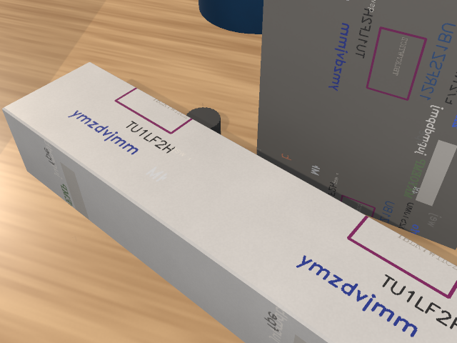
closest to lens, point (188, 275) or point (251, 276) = point (251, 276)
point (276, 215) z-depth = 169 mm
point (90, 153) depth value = 191 mm
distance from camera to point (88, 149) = 193 mm
